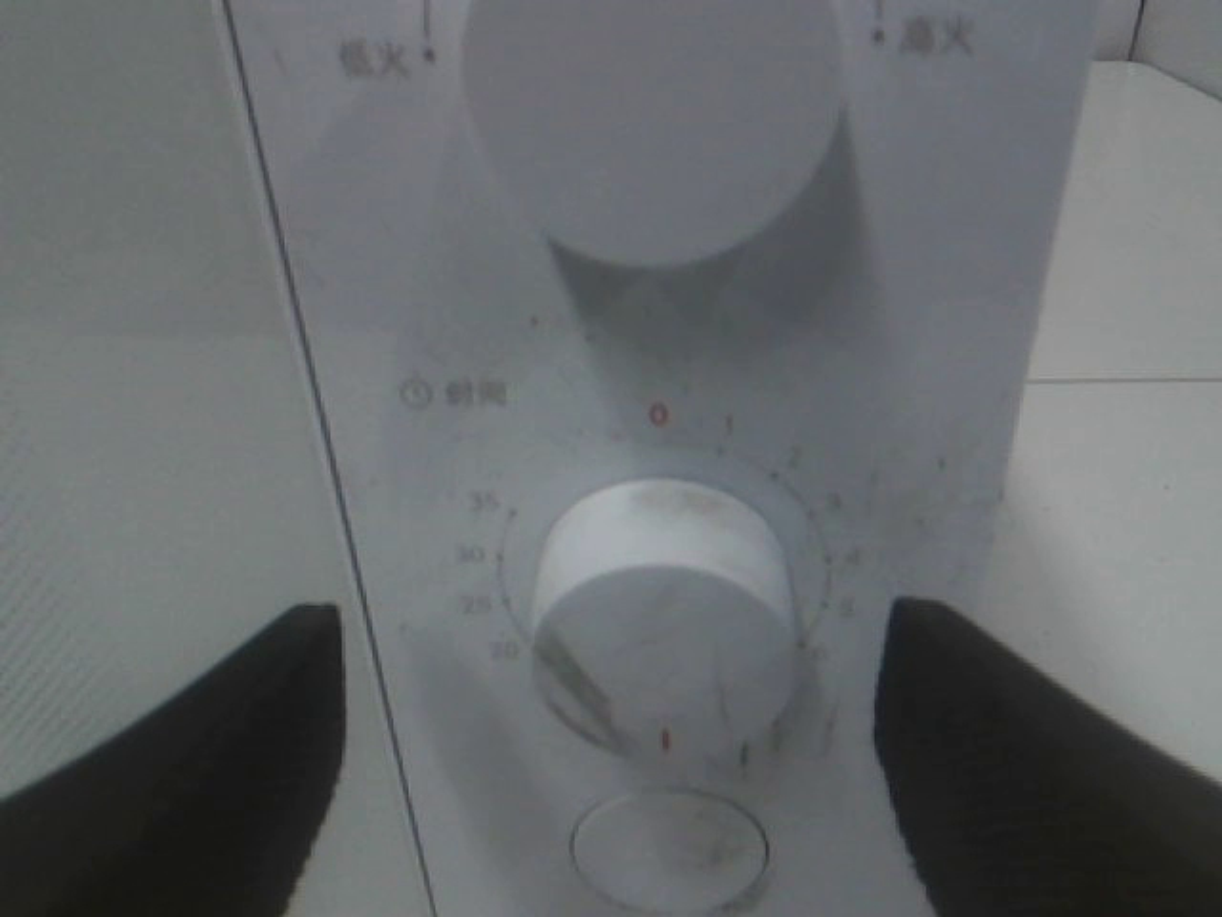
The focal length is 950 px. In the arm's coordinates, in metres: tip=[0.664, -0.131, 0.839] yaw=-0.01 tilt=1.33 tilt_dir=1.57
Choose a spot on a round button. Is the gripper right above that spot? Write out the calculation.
Round button: at (667, 849)
Where the gripper would land: (612, 739)
Error right in the picture ~ 0.011 m
Error up in the picture ~ 0.016 m (as if seen from straight overhead; perspective puts the point's pixel below the landing spot)
Picture right, in the arm's axes = (cos(yaw), sin(yaw)) = (cos(-0.01), sin(-0.01)) = (1.000, -0.010)
Picture up, in the arm's axes = (-sin(yaw), cos(yaw)) = (0.010, 1.000)
Move = error right * picture right + error up * picture up = 0.011 * (1.000, -0.010) + 0.016 * (0.010, 1.000) = (0.011, 0.016) m
New position = tip + move = (0.664, -0.131) + (0.011, 0.016) = (0.675, -0.115) m
Distance to move = sqrt(0.011**2 + 0.016**2) = 0.019 m
Lined up (within 0.02 m)? 0.019 < 0.02, so yes
